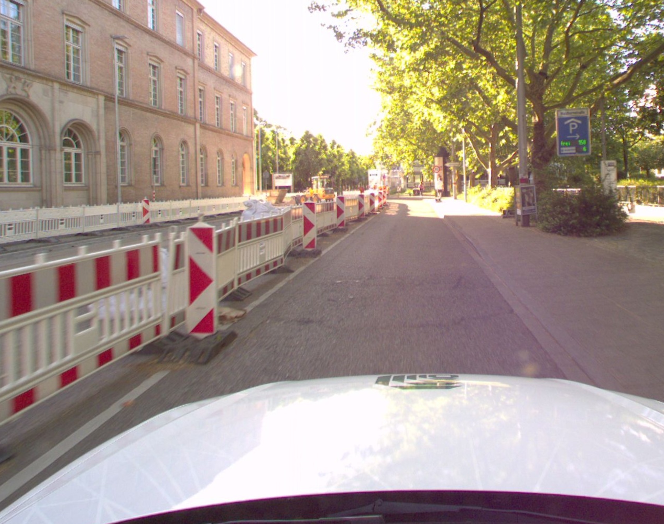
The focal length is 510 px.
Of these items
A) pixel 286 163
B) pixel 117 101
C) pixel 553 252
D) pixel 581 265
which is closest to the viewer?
pixel 581 265

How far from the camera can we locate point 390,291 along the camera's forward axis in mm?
7567

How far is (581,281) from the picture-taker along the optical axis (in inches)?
280

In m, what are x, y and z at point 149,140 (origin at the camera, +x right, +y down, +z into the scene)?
(-9.45, -6.46, 28.01)

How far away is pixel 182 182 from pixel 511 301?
2901cm

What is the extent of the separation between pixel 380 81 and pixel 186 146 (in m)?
12.5

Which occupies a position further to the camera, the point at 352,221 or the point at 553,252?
the point at 352,221

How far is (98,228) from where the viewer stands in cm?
2058

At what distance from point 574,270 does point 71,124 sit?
20.8 m

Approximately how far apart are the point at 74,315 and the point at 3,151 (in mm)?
18685

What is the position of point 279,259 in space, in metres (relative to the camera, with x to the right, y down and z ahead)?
(-0.86, -0.07, 9.25)

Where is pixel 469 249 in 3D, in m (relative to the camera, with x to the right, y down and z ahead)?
(3.29, -0.28, 11.80)

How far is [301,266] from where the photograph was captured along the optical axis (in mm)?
10307

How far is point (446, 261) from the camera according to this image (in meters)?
10.1

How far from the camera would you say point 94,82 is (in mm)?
23401

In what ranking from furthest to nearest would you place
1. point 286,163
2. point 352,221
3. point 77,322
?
point 286,163 > point 352,221 > point 77,322

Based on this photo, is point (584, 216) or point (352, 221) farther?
point (352, 221)

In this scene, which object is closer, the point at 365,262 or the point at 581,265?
the point at 581,265

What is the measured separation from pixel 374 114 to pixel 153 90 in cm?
3793

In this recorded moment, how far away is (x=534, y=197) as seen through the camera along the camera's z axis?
14744 millimetres

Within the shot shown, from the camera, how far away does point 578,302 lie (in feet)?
19.8

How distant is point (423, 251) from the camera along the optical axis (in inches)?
461

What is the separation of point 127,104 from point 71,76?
3548 millimetres
